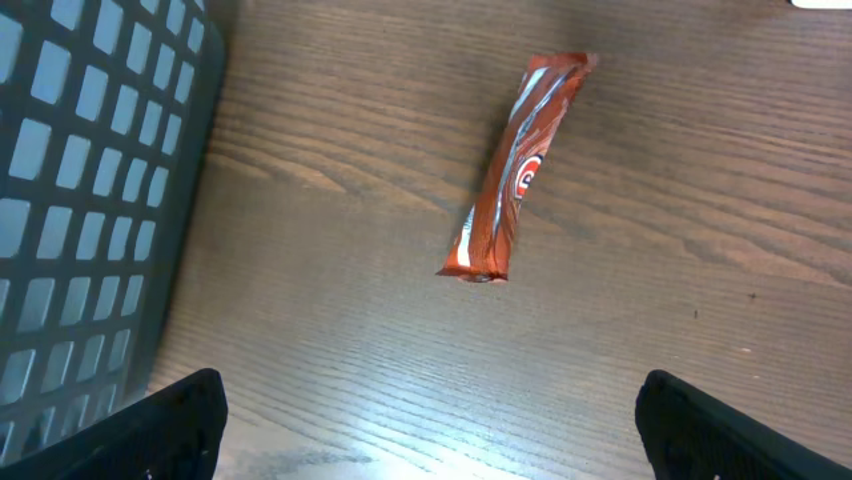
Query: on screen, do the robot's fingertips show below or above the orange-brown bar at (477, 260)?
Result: In the photo, the robot's fingertips are below the orange-brown bar at (477, 260).
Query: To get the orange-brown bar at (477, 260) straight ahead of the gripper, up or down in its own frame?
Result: The gripper should go down.
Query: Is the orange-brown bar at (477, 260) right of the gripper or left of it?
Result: I'm going with right.
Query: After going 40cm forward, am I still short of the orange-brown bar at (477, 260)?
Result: No.
